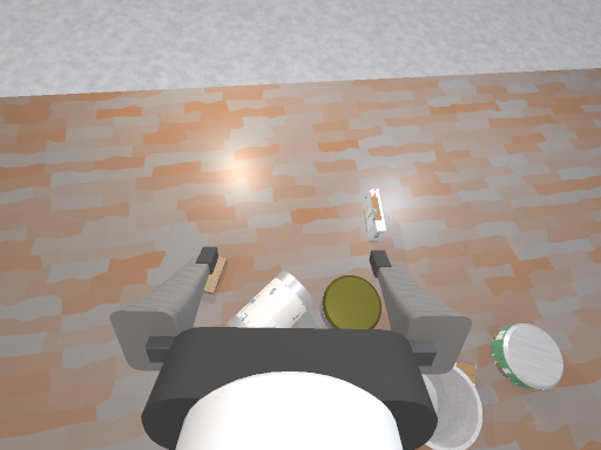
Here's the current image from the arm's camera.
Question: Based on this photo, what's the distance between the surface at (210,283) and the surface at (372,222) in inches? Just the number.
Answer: 10

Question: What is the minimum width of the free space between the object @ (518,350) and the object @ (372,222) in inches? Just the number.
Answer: 9

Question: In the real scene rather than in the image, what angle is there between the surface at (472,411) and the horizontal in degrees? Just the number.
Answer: 89

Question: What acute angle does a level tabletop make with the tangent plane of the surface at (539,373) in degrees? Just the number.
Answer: 0

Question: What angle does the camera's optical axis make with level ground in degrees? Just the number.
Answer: 65

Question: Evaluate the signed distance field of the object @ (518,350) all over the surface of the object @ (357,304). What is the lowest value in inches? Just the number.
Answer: 7

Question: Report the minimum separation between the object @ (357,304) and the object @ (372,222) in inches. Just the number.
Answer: 3

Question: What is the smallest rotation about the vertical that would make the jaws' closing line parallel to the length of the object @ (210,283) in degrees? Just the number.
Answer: 76

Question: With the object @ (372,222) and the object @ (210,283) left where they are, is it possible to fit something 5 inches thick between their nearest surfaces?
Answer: yes

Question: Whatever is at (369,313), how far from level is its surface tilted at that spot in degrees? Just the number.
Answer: 0

